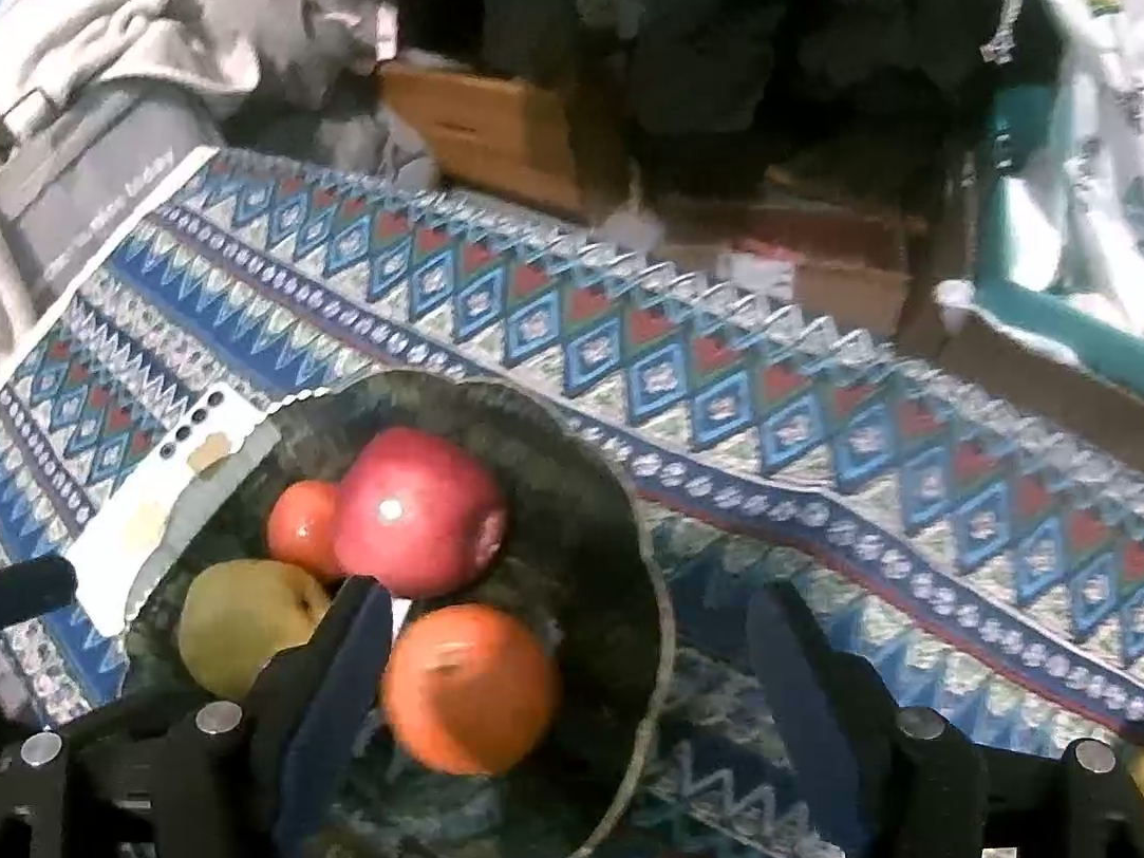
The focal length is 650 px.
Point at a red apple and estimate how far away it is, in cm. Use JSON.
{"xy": [417, 511], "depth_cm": 23.7}
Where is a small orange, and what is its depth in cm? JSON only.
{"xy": [302, 528], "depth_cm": 26.9}
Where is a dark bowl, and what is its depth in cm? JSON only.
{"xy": [595, 505], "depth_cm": 24.8}
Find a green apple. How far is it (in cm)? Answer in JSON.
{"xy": [245, 620], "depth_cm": 22.9}
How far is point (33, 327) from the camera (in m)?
0.40
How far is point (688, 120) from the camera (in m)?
0.46
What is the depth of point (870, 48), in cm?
41.8
